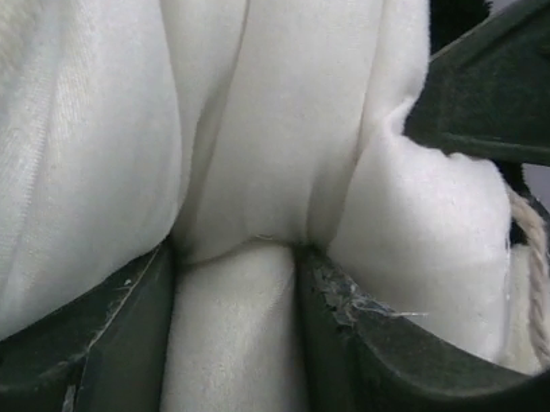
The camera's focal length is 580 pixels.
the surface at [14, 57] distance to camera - 7.4 cm.
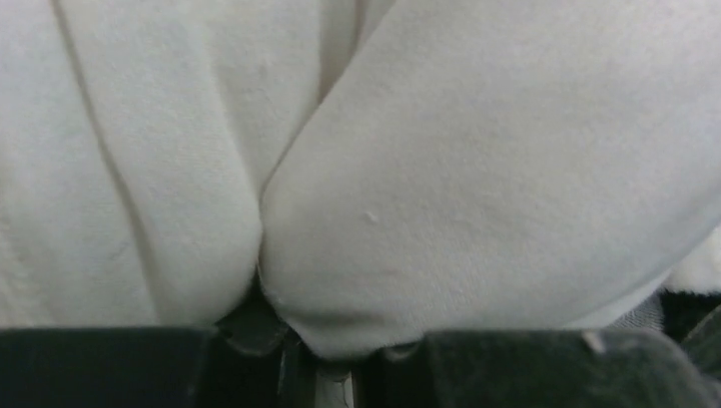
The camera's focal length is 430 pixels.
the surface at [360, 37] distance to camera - 7.9 cm.
